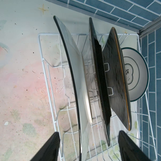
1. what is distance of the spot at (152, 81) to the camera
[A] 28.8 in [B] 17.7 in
B
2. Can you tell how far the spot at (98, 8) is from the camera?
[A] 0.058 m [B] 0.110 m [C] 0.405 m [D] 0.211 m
C
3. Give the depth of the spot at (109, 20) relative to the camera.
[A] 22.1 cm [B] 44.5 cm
B
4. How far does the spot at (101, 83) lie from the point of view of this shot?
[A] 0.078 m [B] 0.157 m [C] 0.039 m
B
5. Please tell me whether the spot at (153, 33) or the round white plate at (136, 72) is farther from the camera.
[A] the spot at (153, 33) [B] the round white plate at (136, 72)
A
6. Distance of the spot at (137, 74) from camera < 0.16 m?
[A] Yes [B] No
B
